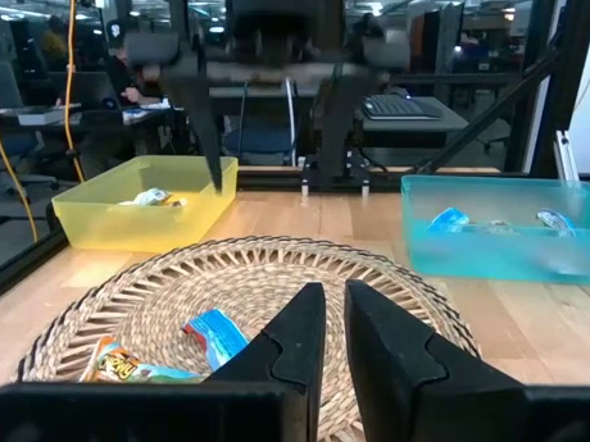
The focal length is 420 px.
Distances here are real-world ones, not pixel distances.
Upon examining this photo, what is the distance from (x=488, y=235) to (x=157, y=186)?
569 millimetres

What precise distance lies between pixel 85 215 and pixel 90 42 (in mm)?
2565

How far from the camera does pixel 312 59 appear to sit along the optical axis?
0.916 ft

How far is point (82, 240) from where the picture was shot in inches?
21.58

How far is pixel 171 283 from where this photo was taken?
452mm

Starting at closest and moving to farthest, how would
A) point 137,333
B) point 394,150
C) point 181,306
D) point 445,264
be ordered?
1. point 137,333
2. point 181,306
3. point 445,264
4. point 394,150

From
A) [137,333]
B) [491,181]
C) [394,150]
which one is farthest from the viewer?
[394,150]

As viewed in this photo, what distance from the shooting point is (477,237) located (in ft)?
1.434

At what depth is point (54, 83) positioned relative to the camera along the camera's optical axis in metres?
2.726

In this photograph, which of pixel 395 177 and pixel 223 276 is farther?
pixel 395 177

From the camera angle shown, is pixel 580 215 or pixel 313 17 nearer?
pixel 313 17

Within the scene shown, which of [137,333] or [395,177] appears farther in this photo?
[395,177]

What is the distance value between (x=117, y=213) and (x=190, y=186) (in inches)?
9.43

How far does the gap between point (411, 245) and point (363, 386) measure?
39.6 centimetres

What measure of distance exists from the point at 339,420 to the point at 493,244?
0.861 ft

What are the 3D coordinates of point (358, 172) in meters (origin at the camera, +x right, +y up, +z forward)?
(0.118, 0.090, 0.775)

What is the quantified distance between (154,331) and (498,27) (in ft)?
11.397

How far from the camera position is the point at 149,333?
37.0 cm

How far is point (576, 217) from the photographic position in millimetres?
571

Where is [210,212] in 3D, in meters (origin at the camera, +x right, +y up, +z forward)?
(-0.123, 0.013, 0.607)

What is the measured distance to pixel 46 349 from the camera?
353mm

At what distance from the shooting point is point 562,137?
2.218 ft

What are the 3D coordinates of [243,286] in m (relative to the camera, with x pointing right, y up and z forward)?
(-0.056, -0.071, 0.447)
